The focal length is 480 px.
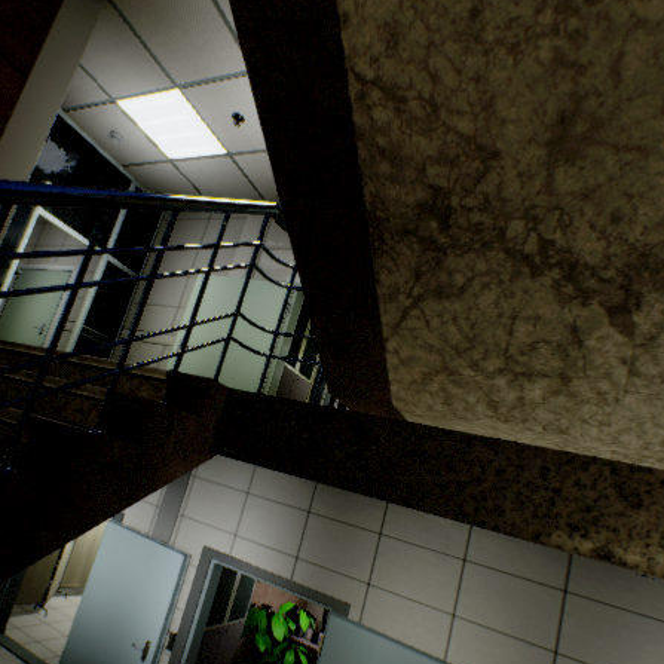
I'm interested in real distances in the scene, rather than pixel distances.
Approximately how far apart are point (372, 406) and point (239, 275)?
207 inches

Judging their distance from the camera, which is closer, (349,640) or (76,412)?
(76,412)

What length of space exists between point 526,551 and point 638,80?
4.19 meters

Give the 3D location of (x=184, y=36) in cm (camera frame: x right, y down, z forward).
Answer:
(-138, -269, 466)

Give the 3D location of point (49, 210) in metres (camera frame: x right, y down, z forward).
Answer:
(-3.62, -1.52, 6.04)

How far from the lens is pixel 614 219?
983 mm

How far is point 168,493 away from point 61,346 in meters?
3.53

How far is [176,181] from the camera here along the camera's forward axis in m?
7.00

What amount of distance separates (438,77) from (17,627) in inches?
343

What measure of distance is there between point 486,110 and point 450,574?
4.28m

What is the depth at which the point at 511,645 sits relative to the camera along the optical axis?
3.85m

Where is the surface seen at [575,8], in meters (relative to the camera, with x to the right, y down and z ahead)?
(0.37, -0.49, 0.84)

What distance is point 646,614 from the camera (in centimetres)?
366

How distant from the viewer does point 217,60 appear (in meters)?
4.83

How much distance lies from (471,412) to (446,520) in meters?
3.46

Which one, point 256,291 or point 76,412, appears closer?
point 76,412

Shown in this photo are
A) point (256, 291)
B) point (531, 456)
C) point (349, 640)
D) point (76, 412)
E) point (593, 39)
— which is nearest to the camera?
point (593, 39)

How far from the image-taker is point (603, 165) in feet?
3.09

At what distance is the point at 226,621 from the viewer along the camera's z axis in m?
5.74

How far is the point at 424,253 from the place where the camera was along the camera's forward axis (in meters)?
1.19

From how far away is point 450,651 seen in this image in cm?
397

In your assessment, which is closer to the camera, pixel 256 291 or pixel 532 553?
pixel 532 553

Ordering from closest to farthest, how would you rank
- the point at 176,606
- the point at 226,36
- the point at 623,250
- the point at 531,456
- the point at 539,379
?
the point at 623,250 → the point at 539,379 → the point at 531,456 → the point at 226,36 → the point at 176,606
